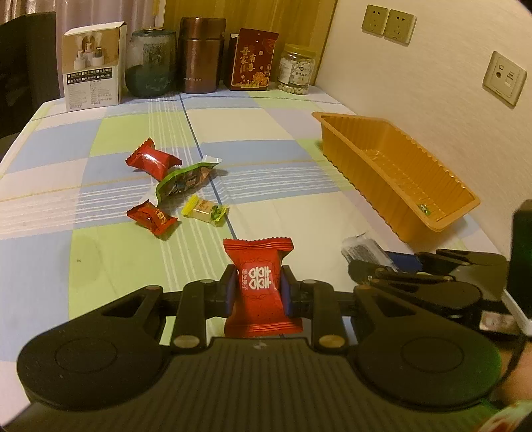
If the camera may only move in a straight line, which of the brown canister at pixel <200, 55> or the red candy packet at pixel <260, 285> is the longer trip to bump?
The brown canister.
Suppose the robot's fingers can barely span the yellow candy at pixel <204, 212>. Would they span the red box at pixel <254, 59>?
No.
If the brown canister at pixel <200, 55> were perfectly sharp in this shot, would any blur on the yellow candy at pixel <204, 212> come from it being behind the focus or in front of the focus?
In front of the focus.
